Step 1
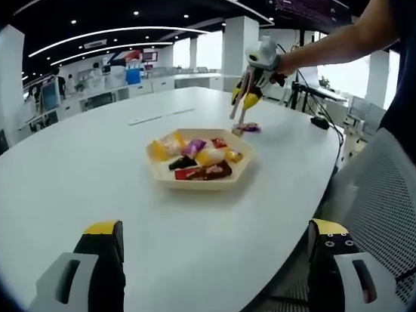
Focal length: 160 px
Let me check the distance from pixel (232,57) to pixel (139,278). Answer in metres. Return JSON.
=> {"answer_m": 4.573}
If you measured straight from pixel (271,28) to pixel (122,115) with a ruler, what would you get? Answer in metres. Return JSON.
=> {"answer_m": 4.993}
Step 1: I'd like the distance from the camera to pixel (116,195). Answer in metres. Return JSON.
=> {"answer_m": 0.236}
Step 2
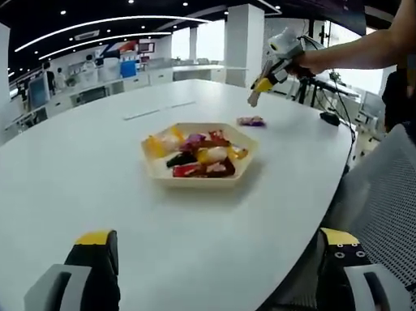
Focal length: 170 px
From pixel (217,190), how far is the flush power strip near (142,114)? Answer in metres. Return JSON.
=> {"answer_m": 0.431}
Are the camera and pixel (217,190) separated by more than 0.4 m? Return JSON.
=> {"answer": false}
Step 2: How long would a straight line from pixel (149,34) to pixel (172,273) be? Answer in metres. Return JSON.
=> {"answer_m": 7.600}
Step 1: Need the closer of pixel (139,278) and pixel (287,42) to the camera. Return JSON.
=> {"answer": "pixel (139,278)"}
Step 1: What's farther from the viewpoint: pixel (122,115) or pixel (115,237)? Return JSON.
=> {"answer": "pixel (122,115)"}
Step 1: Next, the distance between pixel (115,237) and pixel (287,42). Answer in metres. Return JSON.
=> {"answer_m": 5.023}
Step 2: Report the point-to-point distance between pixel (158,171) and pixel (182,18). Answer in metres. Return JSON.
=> {"answer_m": 6.106}
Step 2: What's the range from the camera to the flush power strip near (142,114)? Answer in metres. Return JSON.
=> {"answer_m": 0.550}
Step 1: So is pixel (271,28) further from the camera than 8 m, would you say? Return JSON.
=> {"answer": false}
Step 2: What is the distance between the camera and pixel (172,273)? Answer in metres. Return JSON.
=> {"answer_m": 0.142}
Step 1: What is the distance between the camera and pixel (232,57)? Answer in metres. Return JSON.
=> {"answer_m": 3.683}
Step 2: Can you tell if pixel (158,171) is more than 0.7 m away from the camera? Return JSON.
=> {"answer": false}
